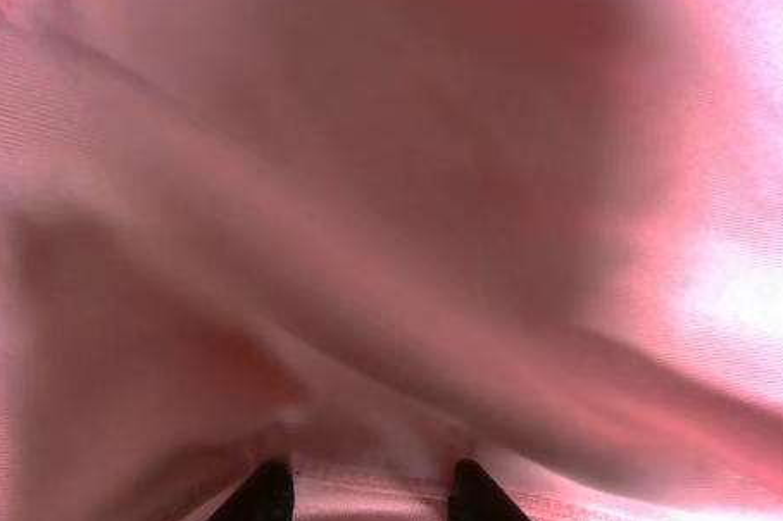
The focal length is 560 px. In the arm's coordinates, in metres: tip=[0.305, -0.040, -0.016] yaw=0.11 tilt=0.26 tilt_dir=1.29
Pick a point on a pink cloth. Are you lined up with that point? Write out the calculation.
Pink cloth: at (378, 228)
Going straight down, the gripper lands at: (353, 489)
Error right in the image ≈ 0.004 m
Error up in the image ≈ 0.045 m
Image right, in the arm's axes = (cos(yaw), sin(yaw)) = (cos(0.11), sin(0.11)) = (0.994, 0.110)
Image up, in the arm's axes = (-sin(yaw), cos(yaw)) = (-0.110, 0.994)
Move = error right × image right + error up × image up = 0.004 × (0.994, 0.110) + 0.045 × (-0.110, 0.994) = (-0.001, 0.045) m
Target = tip + move = (0.305, -0.040) + (-0.001, 0.045) = (0.304, 0.005) m
Length of the move = √((-0.001)² + 0.045²) = 0.045 m
Lined up (within 0.02 m)? 0.045 ≥ 0.02, so no
